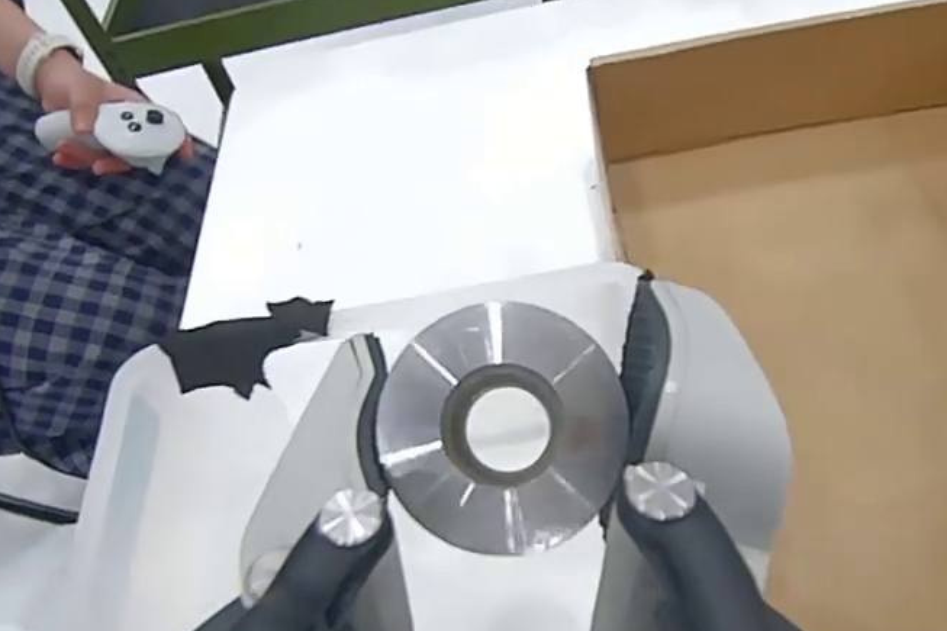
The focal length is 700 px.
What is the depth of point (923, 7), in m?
0.34
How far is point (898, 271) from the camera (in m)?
0.33
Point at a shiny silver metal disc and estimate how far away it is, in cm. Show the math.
Position in the image: (503, 508)
Edge pixels: (503, 302), (503, 554)
Span in the image = 554 - 302 = 252 px
Real span: about 3.8 cm
Distance from the camera = focal length * real span / span in the image = 700 * 3.8 / 252 = 10.6 cm
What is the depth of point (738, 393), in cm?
10.1
